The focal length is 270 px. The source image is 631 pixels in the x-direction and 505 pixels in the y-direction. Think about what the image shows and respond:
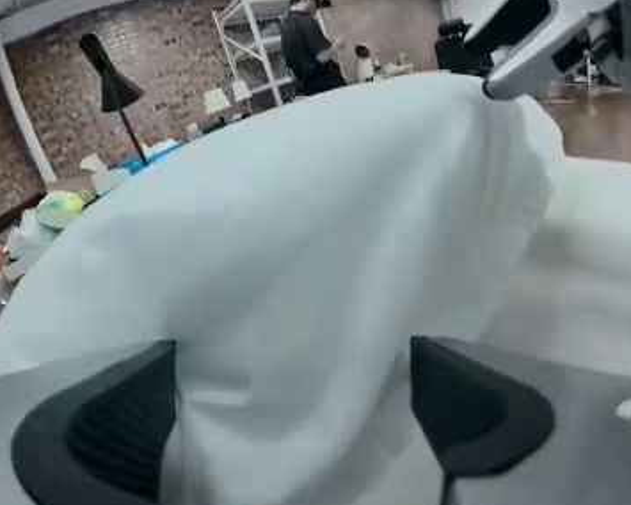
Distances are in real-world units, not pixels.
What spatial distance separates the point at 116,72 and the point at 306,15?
151.9 centimetres

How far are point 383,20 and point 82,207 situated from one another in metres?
5.399

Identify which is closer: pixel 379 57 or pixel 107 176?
pixel 107 176

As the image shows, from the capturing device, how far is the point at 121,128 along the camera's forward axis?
1.967 m

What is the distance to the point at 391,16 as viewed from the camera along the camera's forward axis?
3796 millimetres

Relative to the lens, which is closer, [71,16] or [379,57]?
[71,16]

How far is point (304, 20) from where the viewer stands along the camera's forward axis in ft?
4.427

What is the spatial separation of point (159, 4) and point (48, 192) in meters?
2.587

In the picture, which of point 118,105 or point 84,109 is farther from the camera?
point 84,109

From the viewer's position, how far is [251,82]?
2609mm

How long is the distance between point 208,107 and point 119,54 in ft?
3.917

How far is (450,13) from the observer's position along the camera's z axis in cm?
435.9

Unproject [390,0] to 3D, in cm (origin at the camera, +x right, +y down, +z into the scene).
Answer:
(152.1, -457.1, 366.7)

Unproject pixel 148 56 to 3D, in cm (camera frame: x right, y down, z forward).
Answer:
(-159.6, -186.6, 187.8)

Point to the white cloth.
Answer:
(299,242)

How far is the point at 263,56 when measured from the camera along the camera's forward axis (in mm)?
2013

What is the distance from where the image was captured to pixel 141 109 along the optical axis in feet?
6.643

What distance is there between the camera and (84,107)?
1683mm
